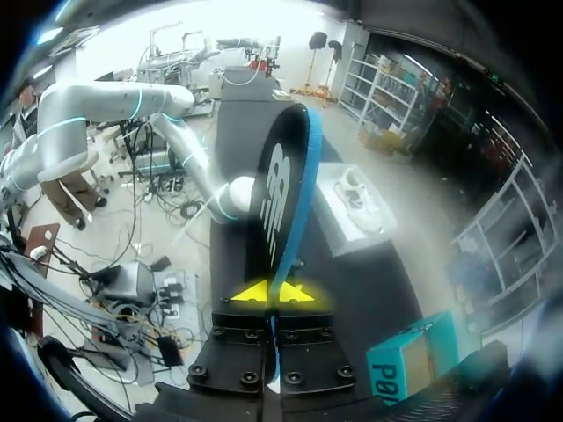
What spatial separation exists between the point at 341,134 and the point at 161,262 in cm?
333.8

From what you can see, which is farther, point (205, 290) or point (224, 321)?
point (205, 290)

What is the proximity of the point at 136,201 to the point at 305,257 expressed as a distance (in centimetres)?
178.6

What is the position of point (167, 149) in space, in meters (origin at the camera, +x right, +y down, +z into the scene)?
(-1.082, -0.633, 1.558)

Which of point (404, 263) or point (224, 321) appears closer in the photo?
point (224, 321)

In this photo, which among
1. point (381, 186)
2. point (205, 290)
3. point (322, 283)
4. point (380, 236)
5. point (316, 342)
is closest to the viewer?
point (316, 342)

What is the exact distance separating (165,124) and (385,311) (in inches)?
37.29

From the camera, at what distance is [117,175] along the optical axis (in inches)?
66.32

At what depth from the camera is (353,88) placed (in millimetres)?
3754

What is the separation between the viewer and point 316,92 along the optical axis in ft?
13.466

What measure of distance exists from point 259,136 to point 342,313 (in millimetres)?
968

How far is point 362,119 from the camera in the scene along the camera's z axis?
3.494 metres

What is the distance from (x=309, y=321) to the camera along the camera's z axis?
0.072 meters

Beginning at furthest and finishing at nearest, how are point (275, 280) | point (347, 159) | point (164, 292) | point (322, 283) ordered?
point (347, 159), point (164, 292), point (322, 283), point (275, 280)

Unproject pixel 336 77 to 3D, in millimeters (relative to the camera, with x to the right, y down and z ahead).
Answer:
(1588, -3537, 3714)

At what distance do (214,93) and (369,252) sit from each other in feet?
13.648

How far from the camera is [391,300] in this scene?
0.509 metres

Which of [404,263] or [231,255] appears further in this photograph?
[404,263]

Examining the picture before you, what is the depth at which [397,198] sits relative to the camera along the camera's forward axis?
7.260 feet

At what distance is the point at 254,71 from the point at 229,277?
3.548 meters

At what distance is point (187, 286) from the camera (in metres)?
1.051

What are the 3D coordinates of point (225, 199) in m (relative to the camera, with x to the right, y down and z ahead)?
(-0.140, -0.039, 0.508)

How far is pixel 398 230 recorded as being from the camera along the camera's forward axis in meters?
1.858
